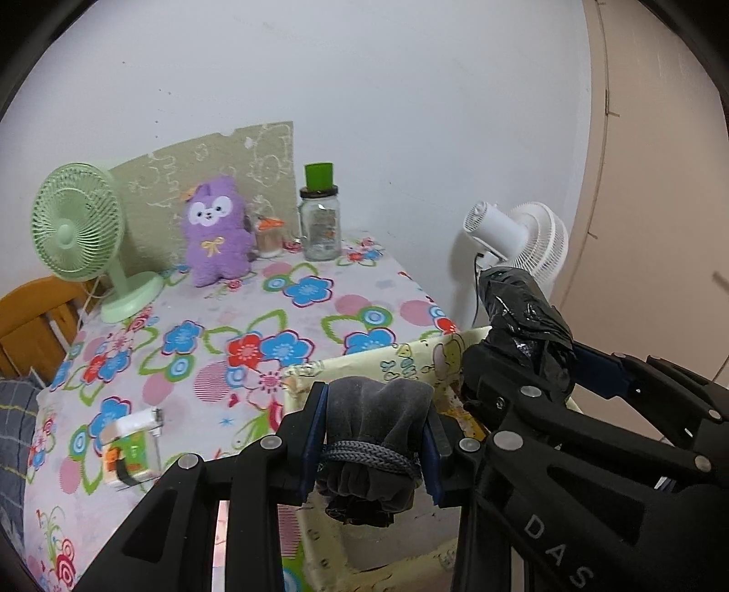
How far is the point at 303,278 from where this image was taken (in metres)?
0.49

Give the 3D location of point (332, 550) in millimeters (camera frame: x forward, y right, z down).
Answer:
(108, -18, 121)

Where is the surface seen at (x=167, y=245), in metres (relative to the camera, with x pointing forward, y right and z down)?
(0.517, -0.467, -0.170)

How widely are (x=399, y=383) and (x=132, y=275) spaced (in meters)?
0.69

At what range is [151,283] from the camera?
0.46 meters

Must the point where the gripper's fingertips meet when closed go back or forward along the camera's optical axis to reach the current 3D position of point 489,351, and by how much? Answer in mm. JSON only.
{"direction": "back", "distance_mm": 24}

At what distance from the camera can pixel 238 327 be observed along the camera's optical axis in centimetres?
37.9

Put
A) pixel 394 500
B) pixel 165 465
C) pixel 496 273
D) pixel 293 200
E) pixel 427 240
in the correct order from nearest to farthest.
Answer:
pixel 394 500, pixel 496 273, pixel 165 465, pixel 293 200, pixel 427 240

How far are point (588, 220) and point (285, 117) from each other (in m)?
1.09

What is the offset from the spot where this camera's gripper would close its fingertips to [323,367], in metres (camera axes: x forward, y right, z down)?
(0.063, -0.030, 0.000)

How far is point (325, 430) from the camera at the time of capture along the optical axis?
0.319 ft

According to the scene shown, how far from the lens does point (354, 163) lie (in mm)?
575

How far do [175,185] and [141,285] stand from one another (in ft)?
0.74

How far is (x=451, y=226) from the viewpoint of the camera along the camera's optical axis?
30.06 inches

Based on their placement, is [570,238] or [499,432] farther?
[570,238]

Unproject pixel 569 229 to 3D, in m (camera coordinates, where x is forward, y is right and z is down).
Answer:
(0.901, 0.839, -0.368)

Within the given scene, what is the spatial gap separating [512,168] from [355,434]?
0.91 metres

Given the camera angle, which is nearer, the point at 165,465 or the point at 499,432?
the point at 499,432

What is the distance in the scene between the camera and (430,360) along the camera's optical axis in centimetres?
22.0

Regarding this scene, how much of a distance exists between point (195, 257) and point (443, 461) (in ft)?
1.75

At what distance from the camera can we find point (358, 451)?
81mm

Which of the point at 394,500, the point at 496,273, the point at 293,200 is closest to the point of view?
the point at 394,500

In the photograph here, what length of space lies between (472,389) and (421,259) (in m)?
0.72

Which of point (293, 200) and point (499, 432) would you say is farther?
point (293, 200)

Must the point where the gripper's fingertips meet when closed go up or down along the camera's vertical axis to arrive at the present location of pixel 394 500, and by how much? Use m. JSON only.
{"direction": "down", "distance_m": 0.027}

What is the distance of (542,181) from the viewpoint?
757 millimetres

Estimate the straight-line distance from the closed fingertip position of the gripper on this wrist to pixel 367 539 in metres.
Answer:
0.14
